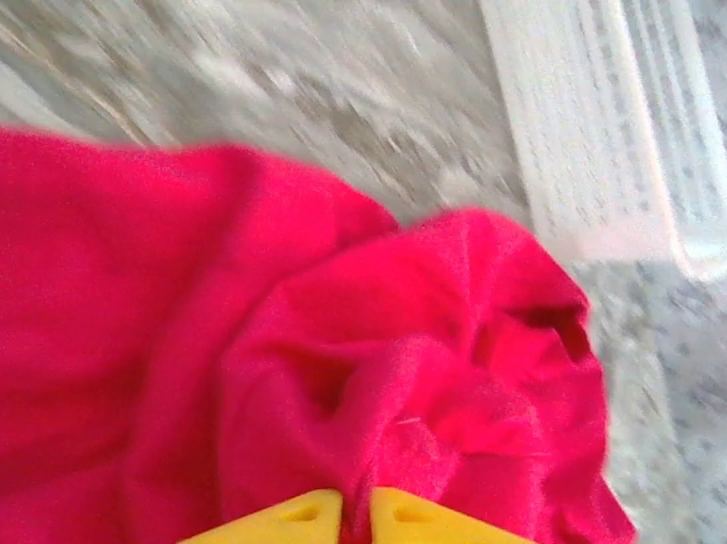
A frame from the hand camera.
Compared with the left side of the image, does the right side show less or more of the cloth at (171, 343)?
Less
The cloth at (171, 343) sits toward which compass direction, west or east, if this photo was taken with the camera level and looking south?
East
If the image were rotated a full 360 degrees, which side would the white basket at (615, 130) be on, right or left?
Right
